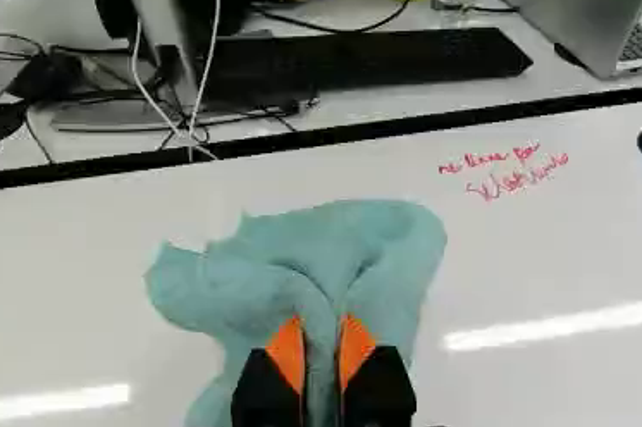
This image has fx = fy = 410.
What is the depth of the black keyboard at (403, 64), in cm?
54.9
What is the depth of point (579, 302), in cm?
36.3
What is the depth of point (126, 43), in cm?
58.9
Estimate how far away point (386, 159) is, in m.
0.477
